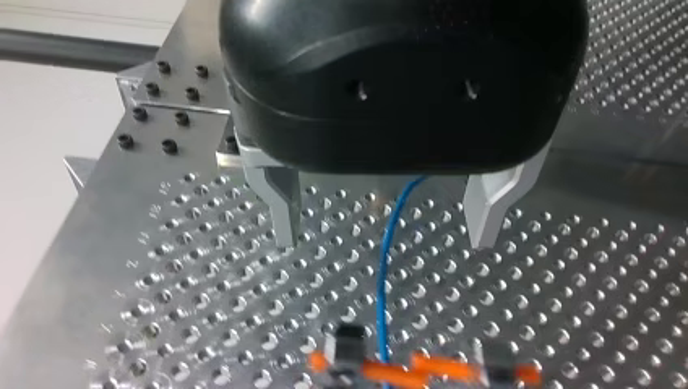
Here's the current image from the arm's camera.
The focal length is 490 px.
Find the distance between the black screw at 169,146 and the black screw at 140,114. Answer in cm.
roughly 4.2 centimeters
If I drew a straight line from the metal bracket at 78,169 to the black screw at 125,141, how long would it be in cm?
approx 4.0 centimeters
